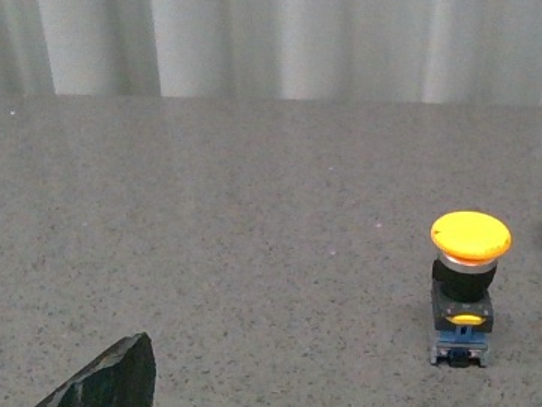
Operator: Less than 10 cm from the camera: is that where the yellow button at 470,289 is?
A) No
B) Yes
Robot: A)
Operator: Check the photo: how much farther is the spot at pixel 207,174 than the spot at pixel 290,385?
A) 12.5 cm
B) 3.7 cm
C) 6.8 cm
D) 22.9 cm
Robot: D)
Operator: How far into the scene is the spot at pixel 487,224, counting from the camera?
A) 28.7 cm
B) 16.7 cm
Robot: A)
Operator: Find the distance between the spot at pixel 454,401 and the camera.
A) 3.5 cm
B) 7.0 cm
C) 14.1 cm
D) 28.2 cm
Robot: D)
